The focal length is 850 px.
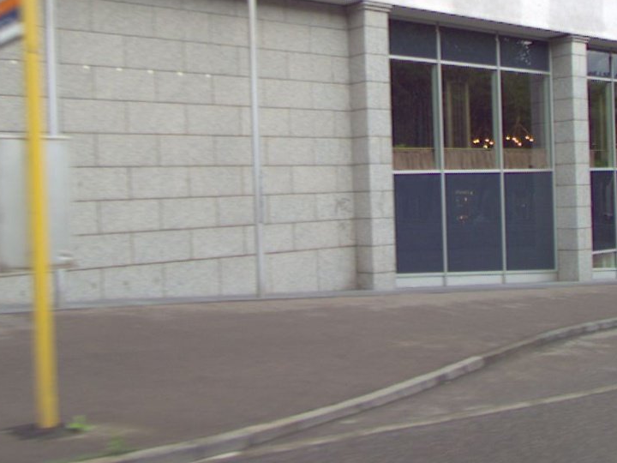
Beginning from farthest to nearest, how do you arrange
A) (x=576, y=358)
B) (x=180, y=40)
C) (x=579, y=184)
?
(x=579, y=184) → (x=180, y=40) → (x=576, y=358)

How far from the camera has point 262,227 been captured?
12483mm

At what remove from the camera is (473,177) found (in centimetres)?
1758

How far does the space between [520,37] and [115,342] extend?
525 inches

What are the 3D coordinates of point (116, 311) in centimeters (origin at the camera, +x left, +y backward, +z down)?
(227, -996, 91)

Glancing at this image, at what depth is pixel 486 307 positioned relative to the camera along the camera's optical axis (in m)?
12.7

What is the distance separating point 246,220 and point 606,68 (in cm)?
1134

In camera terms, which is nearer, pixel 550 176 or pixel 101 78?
pixel 101 78

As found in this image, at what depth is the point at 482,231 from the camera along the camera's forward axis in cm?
1772

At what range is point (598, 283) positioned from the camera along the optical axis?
17.2 meters

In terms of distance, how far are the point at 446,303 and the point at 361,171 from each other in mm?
3367

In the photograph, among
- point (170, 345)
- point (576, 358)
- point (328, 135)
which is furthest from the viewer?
point (328, 135)

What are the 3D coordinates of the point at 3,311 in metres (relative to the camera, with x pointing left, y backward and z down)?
(3.48, -9.58, 0.88)

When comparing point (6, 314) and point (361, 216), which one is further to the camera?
point (361, 216)

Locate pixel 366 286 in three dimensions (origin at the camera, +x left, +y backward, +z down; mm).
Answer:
(-1007, -15028, 932)

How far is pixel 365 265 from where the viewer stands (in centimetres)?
1524

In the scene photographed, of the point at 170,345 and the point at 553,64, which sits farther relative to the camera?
the point at 553,64

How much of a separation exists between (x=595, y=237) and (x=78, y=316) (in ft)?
44.3

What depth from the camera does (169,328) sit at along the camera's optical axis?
922cm

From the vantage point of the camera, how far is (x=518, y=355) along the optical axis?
31.5ft

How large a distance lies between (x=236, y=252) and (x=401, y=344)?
4.95 meters

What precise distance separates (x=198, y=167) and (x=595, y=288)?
7957 mm

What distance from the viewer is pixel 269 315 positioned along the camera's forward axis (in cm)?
1045
